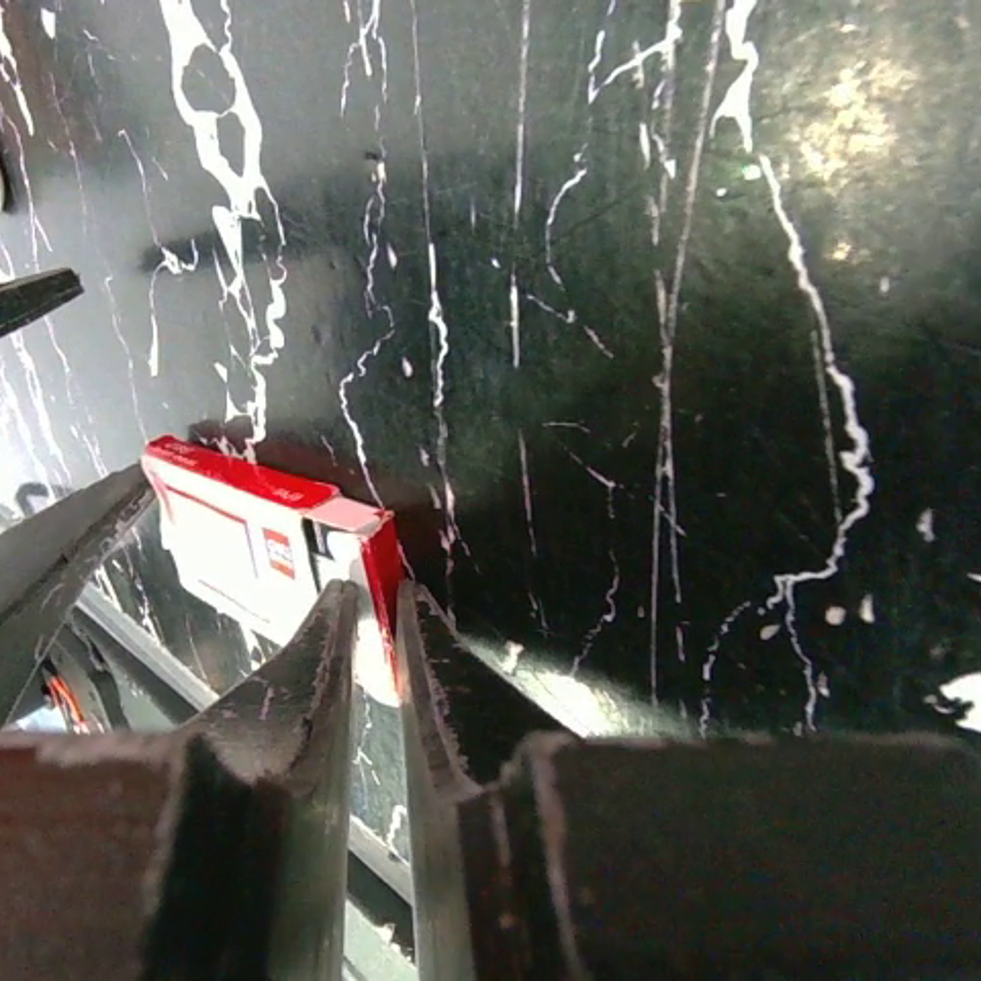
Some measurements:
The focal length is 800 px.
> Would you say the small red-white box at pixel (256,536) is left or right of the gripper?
left
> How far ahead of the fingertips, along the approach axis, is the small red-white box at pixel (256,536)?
roughly 2.1 centimetres
